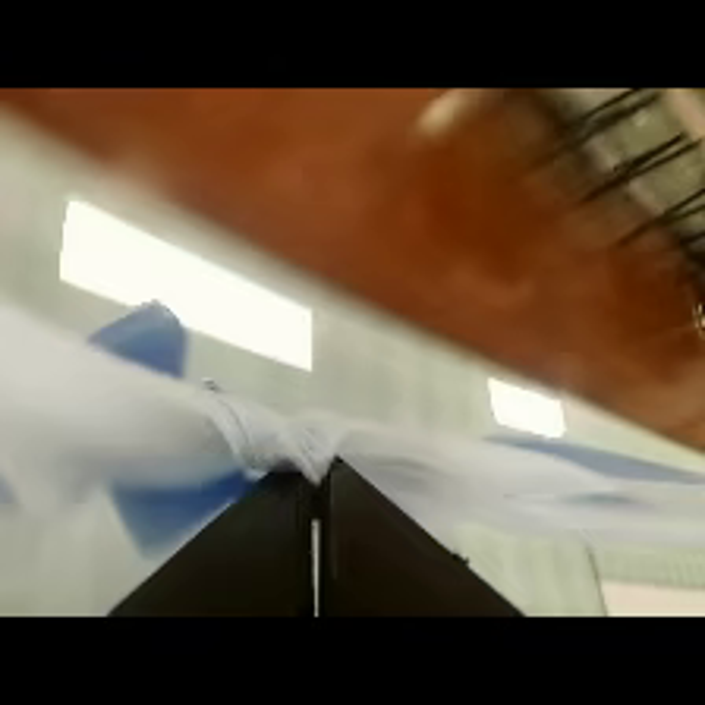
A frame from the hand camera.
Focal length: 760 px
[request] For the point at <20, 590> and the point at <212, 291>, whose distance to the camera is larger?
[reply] The point at <212, 291>.
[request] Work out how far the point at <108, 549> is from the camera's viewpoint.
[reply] 500 millimeters.
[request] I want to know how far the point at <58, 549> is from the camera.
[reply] 474 millimeters.
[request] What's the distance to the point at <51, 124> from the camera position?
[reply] 593 millimeters.
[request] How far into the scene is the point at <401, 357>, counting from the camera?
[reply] 815 millimeters.
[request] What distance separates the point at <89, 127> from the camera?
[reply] 617 millimeters.
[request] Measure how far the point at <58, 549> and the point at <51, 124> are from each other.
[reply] 331 millimeters.
